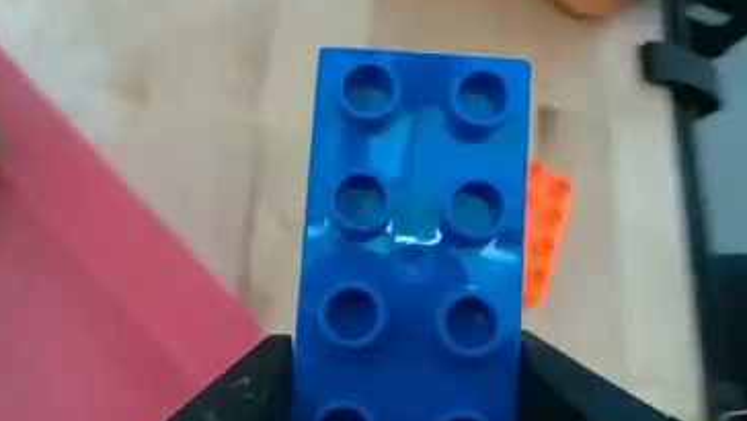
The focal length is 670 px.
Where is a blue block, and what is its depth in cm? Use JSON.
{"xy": [409, 300], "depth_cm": 9.0}
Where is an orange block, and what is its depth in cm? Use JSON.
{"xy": [551, 185], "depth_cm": 29.8}
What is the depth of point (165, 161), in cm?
26.6
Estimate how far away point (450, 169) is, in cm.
9.4
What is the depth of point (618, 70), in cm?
37.2
